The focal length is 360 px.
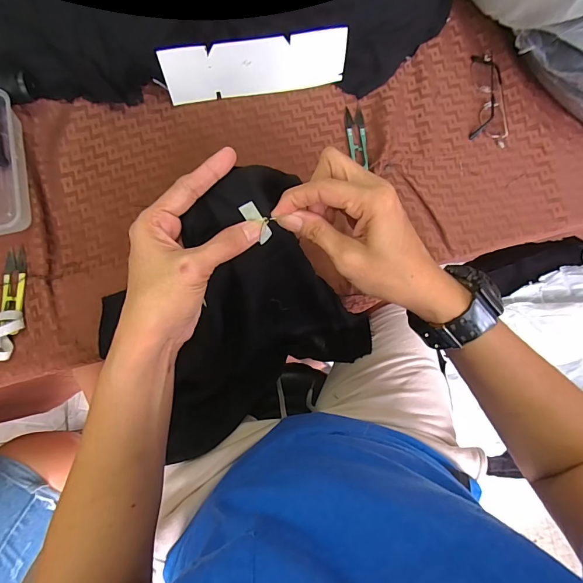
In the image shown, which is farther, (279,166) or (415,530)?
(279,166)

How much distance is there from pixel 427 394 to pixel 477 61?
1.571 ft

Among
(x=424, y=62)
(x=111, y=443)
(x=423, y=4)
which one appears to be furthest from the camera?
(x=424, y=62)

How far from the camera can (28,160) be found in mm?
454

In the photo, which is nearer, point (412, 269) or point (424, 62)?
point (412, 269)

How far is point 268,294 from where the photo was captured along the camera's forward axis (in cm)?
38.6

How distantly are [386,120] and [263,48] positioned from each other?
0.587 ft

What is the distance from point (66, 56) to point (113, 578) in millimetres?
517

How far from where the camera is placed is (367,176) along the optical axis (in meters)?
0.267

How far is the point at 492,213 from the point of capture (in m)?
0.483

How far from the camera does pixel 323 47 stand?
460mm

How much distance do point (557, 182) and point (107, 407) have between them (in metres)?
0.586

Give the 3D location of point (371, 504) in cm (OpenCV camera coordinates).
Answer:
(5.7, 15.3, 26.1)

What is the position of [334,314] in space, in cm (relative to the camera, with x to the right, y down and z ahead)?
(5.4, 2.9, 45.6)

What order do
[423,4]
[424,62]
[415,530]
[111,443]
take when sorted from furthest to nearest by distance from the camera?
[424,62] → [423,4] → [111,443] → [415,530]

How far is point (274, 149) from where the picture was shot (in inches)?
19.01

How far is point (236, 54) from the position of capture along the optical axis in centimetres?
44.3

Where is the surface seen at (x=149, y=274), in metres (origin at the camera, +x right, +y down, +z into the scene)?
(-0.096, -0.011, 0.246)

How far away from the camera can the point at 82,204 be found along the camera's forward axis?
457mm

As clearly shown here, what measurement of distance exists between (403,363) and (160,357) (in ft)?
1.222

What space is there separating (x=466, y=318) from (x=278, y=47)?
1.297ft

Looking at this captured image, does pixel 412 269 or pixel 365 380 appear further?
pixel 365 380

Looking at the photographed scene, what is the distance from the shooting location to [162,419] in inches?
11.28
